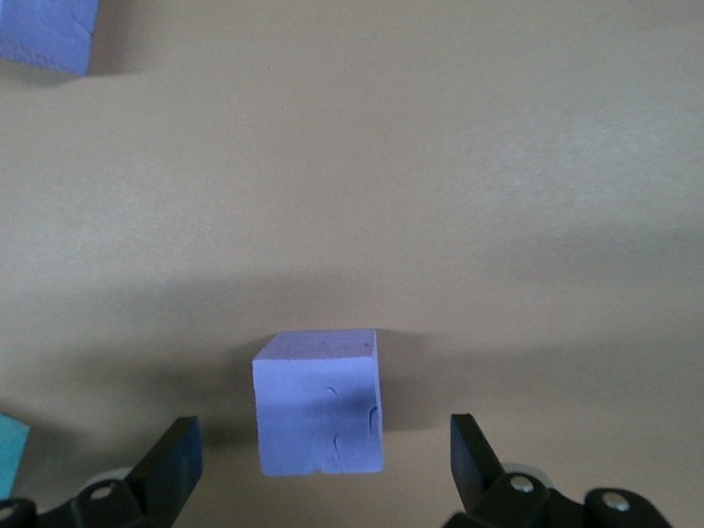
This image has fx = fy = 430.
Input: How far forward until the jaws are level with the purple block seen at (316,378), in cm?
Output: That'd be 3.8 cm.
